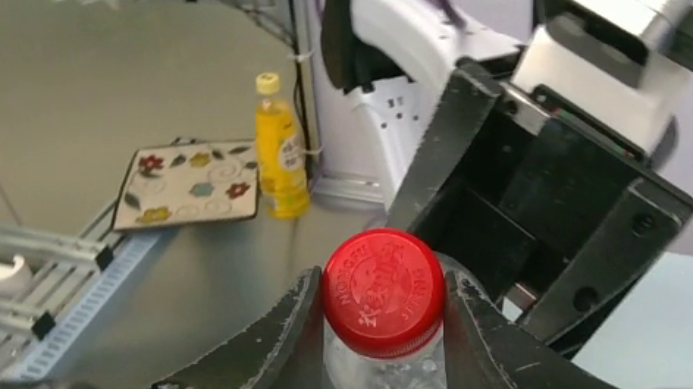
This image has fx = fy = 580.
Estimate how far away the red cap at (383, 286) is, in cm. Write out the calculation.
Real span: about 3.0 cm
Endpoints: (383, 229), (383, 357)
Apparent span = 357 - 229 = 128 px
Distance = focal length * real span / apparent span = 580 * 3.0 / 128 = 13.6 cm
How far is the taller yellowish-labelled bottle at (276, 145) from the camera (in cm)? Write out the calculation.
Real span: about 6.2 cm
Endpoints: (255, 148), (300, 143)
Apparent span = sqrt((300 - 255)^2 + (148 - 143)^2) = 45 px
Distance = focal length * real span / apparent span = 580 * 6.2 / 45 = 79.9 cm
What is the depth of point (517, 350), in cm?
9.1
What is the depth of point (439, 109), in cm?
21.9
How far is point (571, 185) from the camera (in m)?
0.21
